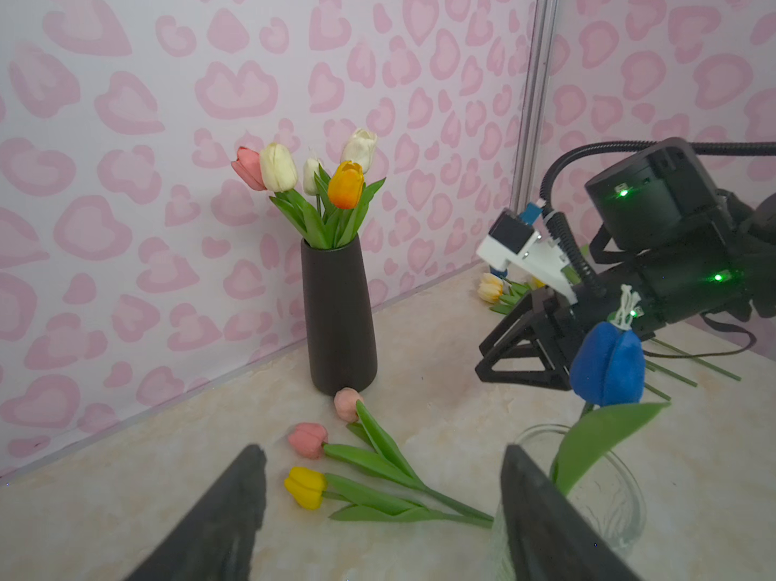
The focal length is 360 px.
Picture a shutter sliding down over the image from the top. Which gets covered first: the green leaf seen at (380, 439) or the black vase?

The black vase

Suppose a depth sensor's output is colored so far things are bright and near things are dark. Which of the black vase or the blue tulip seen at (609, 365) shows up darker?

The blue tulip

If I tell you to grab whichever is farther right in the image, which do you take, the green leaf or the blue tulip seen at (609, 365)?

The blue tulip

Which piece, left or right, would the black vase land in if the picture were sliced top to bottom at a point between the black vase and the blue tulip seen at (609, 365)?

Left

If the two objects were slid sideways until they lined up along the camera's line of sight, which would block the other from view, the green leaf or the blue tulip seen at (609, 365)?

The blue tulip

